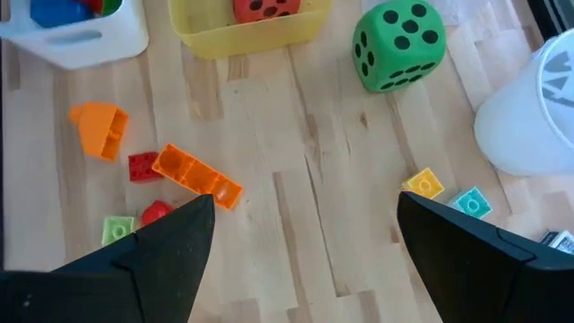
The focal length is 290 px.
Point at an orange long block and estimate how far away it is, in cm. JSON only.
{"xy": [176, 164], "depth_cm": 30.9}
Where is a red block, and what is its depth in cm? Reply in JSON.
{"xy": [142, 174], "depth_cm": 33.3}
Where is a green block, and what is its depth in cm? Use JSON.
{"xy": [118, 224], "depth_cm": 32.0}
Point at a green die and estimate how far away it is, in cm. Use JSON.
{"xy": [399, 37], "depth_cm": 30.7}
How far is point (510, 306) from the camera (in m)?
0.061
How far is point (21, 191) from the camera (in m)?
0.344
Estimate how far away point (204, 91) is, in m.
0.375
